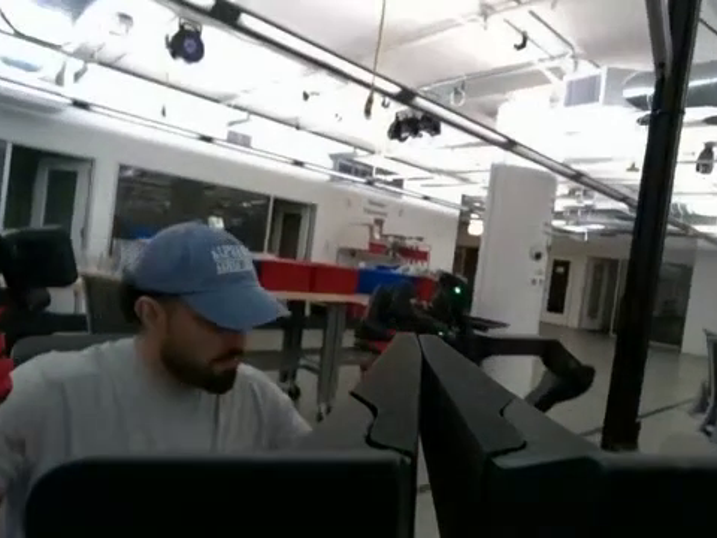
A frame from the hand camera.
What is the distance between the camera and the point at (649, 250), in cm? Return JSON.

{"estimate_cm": 69.7}

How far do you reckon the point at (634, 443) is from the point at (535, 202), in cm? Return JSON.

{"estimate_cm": 365.3}

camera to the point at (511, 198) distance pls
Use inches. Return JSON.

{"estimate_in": 162.2}

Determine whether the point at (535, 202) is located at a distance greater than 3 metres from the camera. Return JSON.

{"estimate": true}

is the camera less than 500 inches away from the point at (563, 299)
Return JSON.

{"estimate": true}

